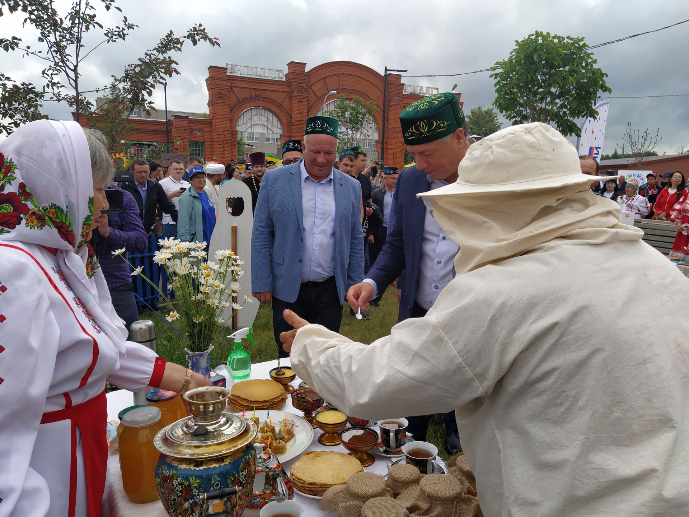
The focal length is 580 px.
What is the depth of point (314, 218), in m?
2.51
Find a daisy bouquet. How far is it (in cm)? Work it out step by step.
Location: (196, 288)
Opposite edges: (173, 238), (211, 344)
Apparent size = sqrt((211 - 173)^2 + (344 - 238)^2) = 113 px
Physical size: about 30.1 cm
Distance = focal length * physical size / apparent size = 580 * 30.1 / 113 = 154.5 cm
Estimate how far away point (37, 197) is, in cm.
115.5
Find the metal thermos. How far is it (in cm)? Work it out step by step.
Location: (147, 340)
Opposite edges: (141, 403), (144, 320)
Apparent size = sqrt((144 - 141)^2 + (403 - 320)^2) = 83 px
Physical size: about 22.4 cm
Distance = focal length * physical size / apparent size = 580 * 22.4 / 83 = 156.5 cm
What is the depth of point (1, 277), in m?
1.04
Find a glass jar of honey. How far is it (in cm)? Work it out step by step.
Location: (139, 453)
Opposite edges: (138, 502), (140, 407)
Apparent size = sqrt((140 - 138)^2 + (502 - 407)^2) = 95 px
Physical size: about 19.9 cm
Distance = focal length * physical size / apparent size = 580 * 19.9 / 95 = 121.5 cm
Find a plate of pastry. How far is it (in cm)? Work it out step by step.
Location: (282, 432)
Opposite edges: (235, 413), (308, 446)
Apparent size = sqrt((308 - 235)^2 + (446 - 413)^2) = 80 px
Physical size: about 19.8 cm
Distance = focal length * physical size / apparent size = 580 * 19.8 / 80 = 143.6 cm
